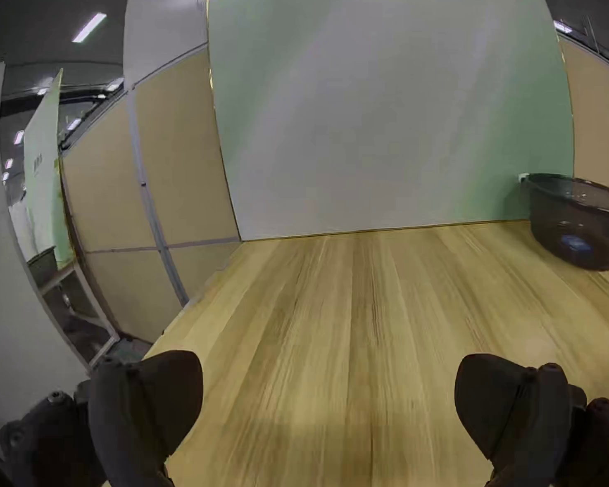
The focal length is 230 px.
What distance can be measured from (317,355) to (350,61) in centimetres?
66.6

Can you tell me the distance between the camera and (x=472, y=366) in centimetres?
7.0

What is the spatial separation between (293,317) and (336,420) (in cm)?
20.4

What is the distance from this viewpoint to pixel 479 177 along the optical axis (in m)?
0.517

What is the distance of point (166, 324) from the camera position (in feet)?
3.801

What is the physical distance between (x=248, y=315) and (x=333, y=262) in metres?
0.230

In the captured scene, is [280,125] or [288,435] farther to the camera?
[280,125]

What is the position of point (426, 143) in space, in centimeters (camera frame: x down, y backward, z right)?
(-26.4, -52.5, 31.6)

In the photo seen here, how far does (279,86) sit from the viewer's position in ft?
1.810

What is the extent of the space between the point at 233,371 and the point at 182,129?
0.736 meters

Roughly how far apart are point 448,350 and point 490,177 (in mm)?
532

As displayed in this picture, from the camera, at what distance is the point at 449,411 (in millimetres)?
181

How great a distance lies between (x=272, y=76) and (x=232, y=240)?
1.755ft

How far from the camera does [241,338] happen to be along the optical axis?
0.371m

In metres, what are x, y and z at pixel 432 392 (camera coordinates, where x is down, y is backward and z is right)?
(0.176, -0.211, 0.144)

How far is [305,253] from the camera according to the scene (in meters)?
0.616

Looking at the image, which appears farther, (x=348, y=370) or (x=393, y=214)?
(x=393, y=214)

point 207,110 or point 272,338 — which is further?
point 207,110

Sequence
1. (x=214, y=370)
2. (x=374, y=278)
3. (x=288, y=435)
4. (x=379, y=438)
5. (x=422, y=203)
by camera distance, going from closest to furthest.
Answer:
(x=379, y=438) → (x=288, y=435) → (x=214, y=370) → (x=374, y=278) → (x=422, y=203)

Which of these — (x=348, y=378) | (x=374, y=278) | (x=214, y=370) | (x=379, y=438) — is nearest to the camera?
(x=379, y=438)

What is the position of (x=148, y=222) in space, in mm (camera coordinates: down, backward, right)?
(-87, -873, -673)

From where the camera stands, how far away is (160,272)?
97.7cm

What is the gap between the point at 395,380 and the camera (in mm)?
246
